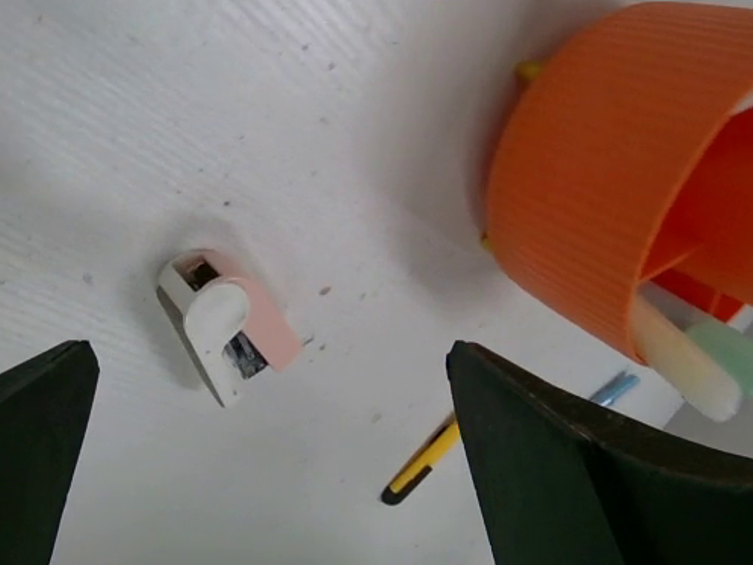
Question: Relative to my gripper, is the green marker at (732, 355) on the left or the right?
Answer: Right

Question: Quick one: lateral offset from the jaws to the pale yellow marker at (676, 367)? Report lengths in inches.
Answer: 6.6 in right

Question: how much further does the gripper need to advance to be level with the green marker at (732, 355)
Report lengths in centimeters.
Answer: About 5.6 cm

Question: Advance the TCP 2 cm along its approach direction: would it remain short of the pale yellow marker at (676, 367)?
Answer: Yes

